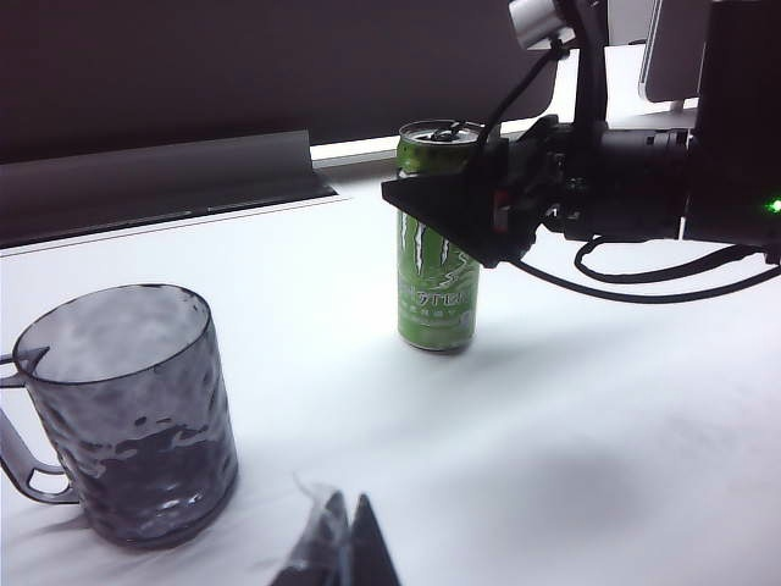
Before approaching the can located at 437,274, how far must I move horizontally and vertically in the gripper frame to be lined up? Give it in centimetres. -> Right: 3.0 centimetres; down: 8.1 centimetres.
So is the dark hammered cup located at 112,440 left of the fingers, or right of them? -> Left.
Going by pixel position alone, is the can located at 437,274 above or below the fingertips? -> Above.
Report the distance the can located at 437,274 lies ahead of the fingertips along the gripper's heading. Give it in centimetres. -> 25.2 centimetres.
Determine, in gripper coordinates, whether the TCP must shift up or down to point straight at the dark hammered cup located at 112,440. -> Down.
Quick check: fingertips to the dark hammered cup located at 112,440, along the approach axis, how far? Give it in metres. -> 0.100 metres.
